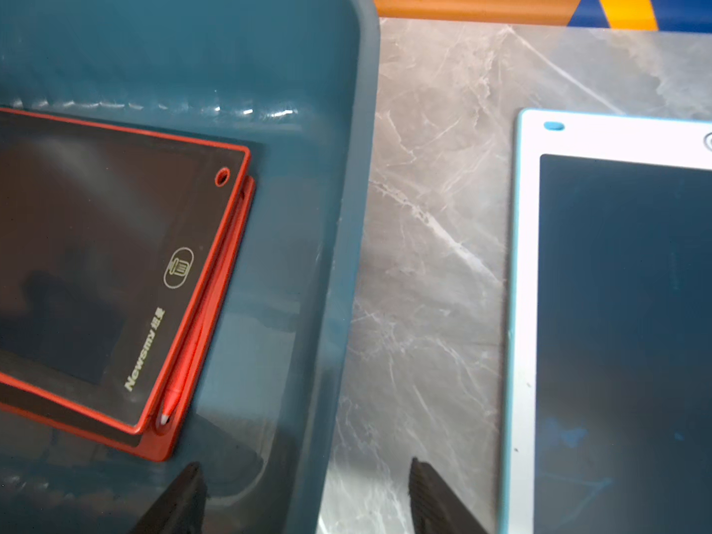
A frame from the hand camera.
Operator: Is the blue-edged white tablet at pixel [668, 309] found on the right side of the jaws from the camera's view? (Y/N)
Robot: Y
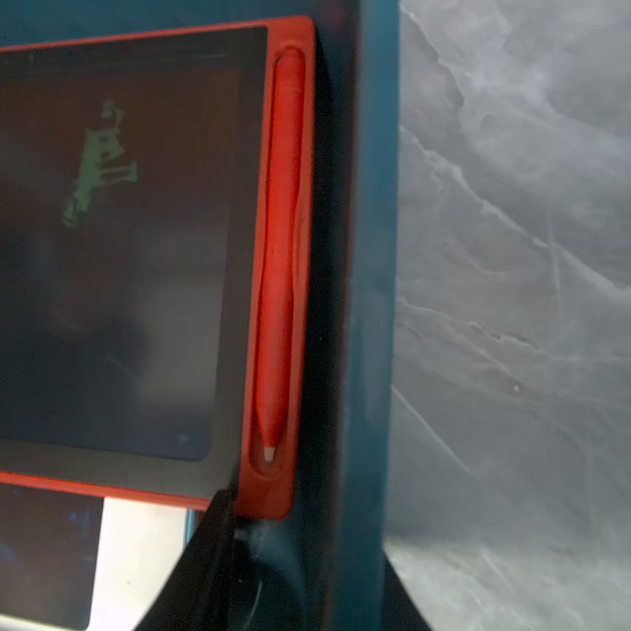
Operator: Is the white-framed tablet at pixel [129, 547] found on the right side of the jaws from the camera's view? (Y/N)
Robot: N
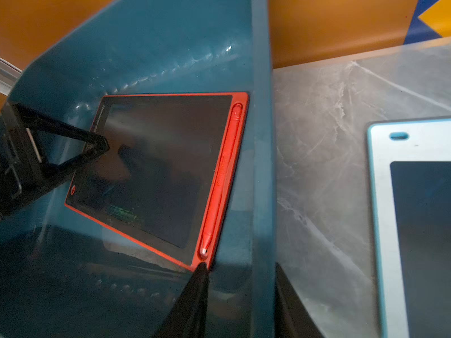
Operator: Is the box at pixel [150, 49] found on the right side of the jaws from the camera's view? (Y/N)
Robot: N
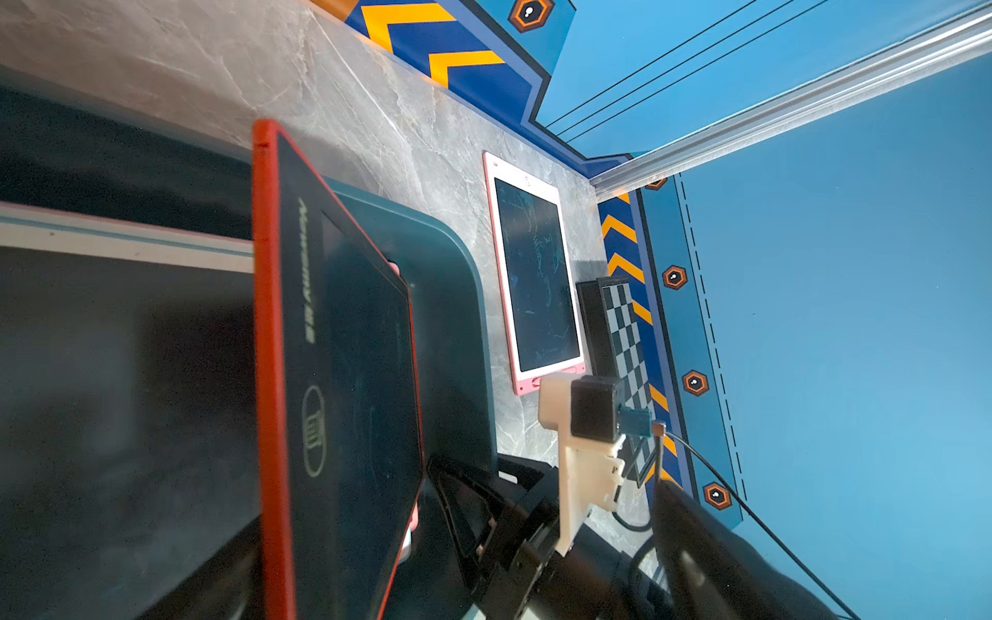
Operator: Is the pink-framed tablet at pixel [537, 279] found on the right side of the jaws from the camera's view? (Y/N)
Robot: Y
